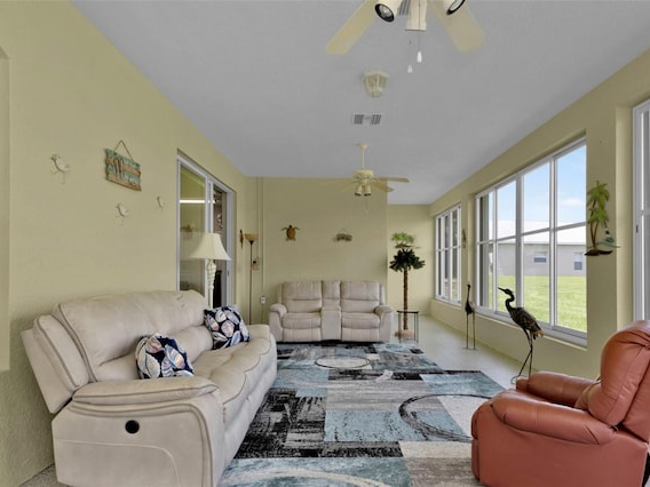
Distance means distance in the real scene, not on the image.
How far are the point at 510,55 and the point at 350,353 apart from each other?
3.94 m

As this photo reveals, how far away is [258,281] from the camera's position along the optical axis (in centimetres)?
739

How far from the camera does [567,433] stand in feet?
6.27

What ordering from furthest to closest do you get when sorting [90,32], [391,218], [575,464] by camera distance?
[391,218] → [90,32] → [575,464]

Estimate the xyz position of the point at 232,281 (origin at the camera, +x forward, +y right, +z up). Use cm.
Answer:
(680, -150, -63)

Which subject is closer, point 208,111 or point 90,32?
point 90,32

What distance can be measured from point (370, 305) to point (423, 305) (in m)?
3.92

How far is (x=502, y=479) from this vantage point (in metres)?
2.11

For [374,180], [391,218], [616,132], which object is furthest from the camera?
[391,218]

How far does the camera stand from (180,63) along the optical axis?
325cm

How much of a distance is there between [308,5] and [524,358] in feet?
14.6

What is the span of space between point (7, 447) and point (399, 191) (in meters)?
7.39

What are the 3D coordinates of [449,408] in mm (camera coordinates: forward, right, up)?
(3339, 1009, -1342)

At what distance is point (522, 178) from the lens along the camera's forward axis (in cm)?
534

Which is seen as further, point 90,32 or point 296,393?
point 296,393

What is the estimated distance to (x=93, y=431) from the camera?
6.72 ft

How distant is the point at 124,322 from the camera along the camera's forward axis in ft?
8.09

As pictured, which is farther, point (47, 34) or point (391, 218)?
point (391, 218)

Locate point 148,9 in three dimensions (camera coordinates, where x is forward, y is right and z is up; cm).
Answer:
(259, -109, 145)

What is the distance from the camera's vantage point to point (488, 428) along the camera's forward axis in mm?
2153

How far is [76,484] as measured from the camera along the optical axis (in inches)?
82.2

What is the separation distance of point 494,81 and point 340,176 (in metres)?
3.99

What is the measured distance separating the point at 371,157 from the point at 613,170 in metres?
3.12
